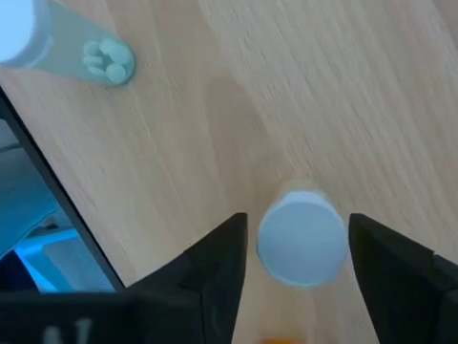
range to the upright white-capped medicine bottle near (x=301, y=239) from gripper tips: 2 centimetres.
